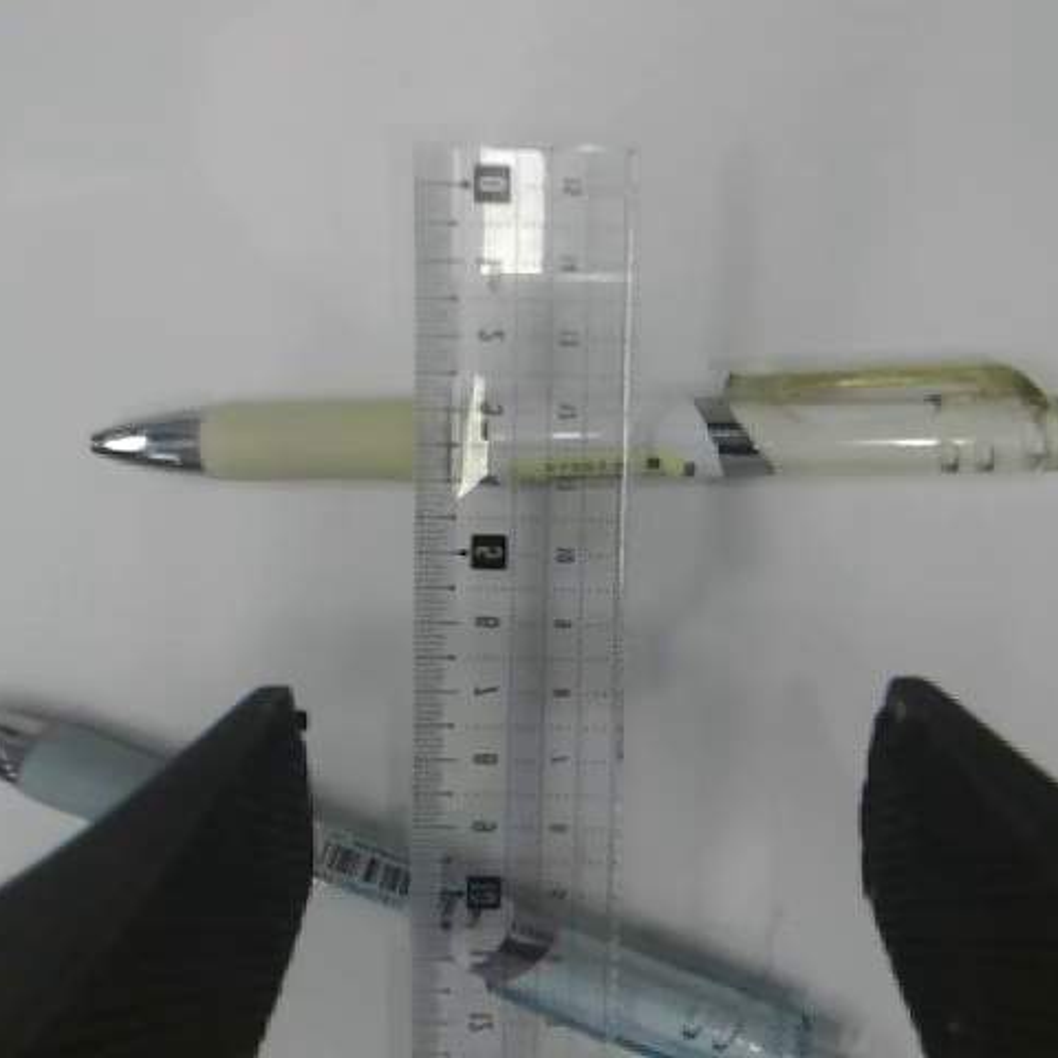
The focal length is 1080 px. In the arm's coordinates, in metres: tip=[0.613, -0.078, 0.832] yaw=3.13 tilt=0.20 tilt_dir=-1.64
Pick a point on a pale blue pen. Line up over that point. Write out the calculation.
Pale blue pen: at (611, 992)
Spot straight below the gripper: (575, 614)
Offset right in the picture ≈ 0.006 m
Offset up in the picture ≈ -0.059 m
Picture right, in the arm's axes = (cos(yaw), sin(yaw)) = (cos(3.13), sin(3.13)) = (-1.000, 0.012)
Picture up, in the arm's axes = (-sin(yaw), cos(yaw)) = (-0.012, -1.000)
Move = offset right × picture right + offset up × picture up = 0.006 × (-1.000, 0.012) + (-0.059) × (-0.012, -1.000) = (-0.005, 0.059) m
Goal = tip + move = (0.613, -0.078) + (-0.005, 0.059) = (0.608, -0.019) m
Length of the move = √((-0.005)² + 0.059²) = 0.059 m
Lined up already (within 0.02 m)? 0.059 ≥ 0.02, so no
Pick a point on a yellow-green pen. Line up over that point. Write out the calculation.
Yellow-green pen: at (611, 435)
Spot straight below the gripper: (575, 614)
Offset right in the picture ≈ 0.006 m
Offset up in the picture ≈ 0.025 m
Picture right, in the arm's axes = (cos(yaw), sin(yaw)) = (cos(3.13), sin(3.13)) = (-1.000, 0.012)
Picture up, in the arm's axes = (-sin(yaw), cos(yaw)) = (-0.012, -1.000)
Move = offset right × picture right + offset up × picture up = 0.006 × (-1.000, 0.012) + 0.025 × (-0.012, -1.000) = (-0.006, -0.025) m
Goal = tip + move = (0.613, -0.078) + (-0.006, -0.025) = (0.607, -0.103) m
Length of the move = √((-0.006)² + (-0.025)²) = 0.026 m
Lined up already (within 0.02 m)? 0.026 ≥ 0.02, so no
